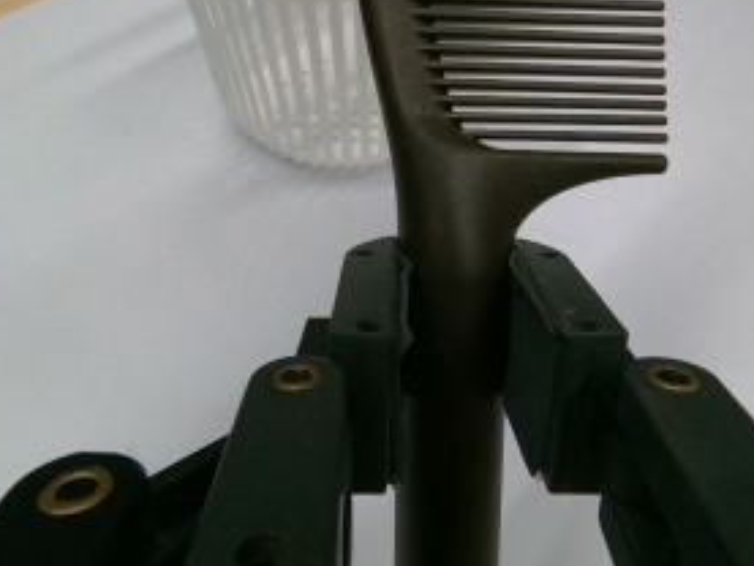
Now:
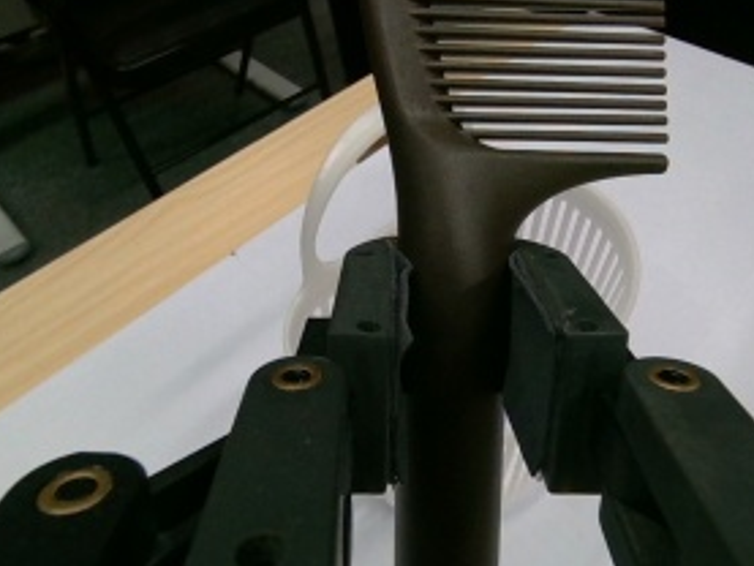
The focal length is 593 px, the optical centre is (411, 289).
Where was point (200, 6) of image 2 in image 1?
out of view
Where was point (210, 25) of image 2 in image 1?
out of view
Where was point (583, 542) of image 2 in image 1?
hidden
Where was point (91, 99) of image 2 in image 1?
out of view
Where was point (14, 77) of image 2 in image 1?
out of view
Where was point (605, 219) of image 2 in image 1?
out of view
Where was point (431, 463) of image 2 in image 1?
on the gripper
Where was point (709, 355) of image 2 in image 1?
hidden
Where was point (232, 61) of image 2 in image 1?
out of view
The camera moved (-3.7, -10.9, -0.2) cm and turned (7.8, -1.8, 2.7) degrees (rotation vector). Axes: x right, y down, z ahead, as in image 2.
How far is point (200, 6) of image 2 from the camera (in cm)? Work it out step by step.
Match in image 1: out of view, so can't triangulate
Depth by eye: about 101.1 cm
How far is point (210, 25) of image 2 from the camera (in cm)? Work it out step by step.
Match in image 1: out of view, so can't triangulate
Depth by eye: about 98.7 cm
